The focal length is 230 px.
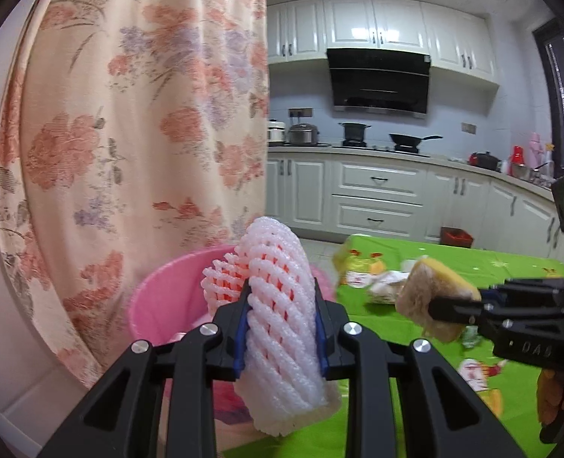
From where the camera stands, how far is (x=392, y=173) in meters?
1.558

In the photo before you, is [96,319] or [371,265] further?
[371,265]

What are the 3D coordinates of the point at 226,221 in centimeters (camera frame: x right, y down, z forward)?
(-12.8, -1.7, 52.3)

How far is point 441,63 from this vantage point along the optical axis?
1206 mm

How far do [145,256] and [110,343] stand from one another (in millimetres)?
168

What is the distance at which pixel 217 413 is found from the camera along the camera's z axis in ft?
0.548

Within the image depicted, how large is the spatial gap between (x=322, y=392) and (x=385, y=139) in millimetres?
2295

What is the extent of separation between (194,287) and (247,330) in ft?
0.977

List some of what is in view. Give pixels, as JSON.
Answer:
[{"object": "white foam fruit net", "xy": [282, 320]}]

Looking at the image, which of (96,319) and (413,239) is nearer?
(96,319)

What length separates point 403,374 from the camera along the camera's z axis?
2.45 inches

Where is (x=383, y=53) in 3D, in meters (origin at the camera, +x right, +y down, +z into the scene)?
(0.850, -1.466, 1.378)

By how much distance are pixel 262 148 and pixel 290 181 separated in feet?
4.066

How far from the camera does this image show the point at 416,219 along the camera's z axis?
1.589 metres

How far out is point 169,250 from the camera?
0.404 m

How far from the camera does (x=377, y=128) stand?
6.342ft

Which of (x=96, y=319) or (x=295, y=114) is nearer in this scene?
(x=96, y=319)

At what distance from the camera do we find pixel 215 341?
7.3 centimetres
